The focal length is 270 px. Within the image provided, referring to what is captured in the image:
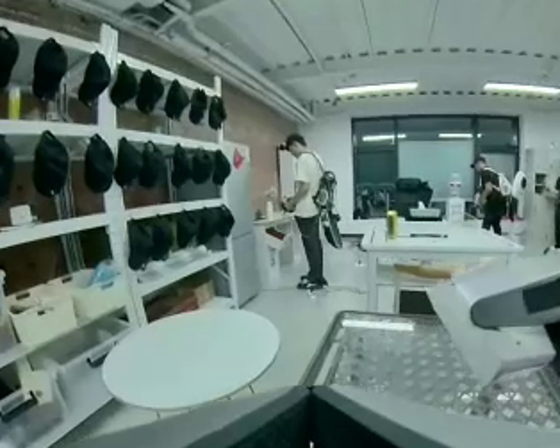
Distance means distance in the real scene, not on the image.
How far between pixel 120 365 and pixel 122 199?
36.85 inches

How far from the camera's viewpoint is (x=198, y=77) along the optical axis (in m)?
2.723

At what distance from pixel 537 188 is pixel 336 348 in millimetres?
5212

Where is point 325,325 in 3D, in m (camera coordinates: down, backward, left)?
(0.798, -1.990, -0.352)

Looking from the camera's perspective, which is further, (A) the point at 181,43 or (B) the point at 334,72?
(B) the point at 334,72

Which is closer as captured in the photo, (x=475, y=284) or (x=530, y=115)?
(x=475, y=284)

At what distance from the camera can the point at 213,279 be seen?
2.271m

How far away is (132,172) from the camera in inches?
51.34

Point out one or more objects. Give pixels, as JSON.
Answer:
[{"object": "white sheet", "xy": [489, 352]}]

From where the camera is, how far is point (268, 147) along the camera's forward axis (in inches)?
165.86

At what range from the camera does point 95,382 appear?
100.9 cm

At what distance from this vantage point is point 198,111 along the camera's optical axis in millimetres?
1771

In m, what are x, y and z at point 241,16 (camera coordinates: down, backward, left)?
(-2.083, -2.397, 0.411)

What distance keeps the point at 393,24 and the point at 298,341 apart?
3234mm

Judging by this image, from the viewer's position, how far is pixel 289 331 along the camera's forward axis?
1.952m

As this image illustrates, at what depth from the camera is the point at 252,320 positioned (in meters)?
0.836

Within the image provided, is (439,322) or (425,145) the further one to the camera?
(425,145)

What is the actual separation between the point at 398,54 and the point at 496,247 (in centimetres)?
309.1
